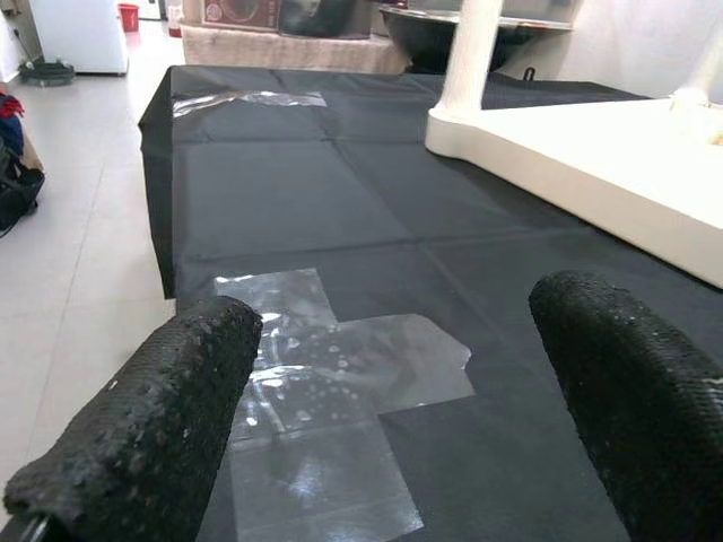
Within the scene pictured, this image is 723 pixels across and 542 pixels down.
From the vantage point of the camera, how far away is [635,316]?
0.076m

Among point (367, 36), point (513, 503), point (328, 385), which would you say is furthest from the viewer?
point (367, 36)

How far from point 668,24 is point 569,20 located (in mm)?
213

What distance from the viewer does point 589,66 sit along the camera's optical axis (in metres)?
1.013

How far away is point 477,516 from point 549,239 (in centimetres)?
22.5

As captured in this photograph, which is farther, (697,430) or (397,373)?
(397,373)

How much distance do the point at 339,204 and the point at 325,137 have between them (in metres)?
0.153

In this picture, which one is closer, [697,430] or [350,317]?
[697,430]

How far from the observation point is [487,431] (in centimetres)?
18.3

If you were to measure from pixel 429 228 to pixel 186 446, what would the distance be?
0.274m

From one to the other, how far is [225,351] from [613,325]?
2.64 inches

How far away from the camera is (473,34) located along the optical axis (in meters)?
0.428

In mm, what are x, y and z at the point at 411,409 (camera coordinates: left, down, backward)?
(-18, 55, -189)

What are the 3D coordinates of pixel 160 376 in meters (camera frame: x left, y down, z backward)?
(0.030, 0.015, -0.066)

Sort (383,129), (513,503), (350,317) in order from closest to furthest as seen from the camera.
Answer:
(513,503)
(350,317)
(383,129)

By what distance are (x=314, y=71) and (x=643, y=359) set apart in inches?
29.74

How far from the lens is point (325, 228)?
0.310m

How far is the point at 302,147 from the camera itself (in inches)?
17.13

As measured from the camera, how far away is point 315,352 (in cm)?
21.1

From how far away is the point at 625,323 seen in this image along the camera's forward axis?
76 millimetres

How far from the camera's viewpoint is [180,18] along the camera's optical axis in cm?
111.3

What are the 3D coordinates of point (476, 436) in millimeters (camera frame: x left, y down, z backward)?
(-42, 64, -181)

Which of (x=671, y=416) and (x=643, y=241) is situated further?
(x=643, y=241)
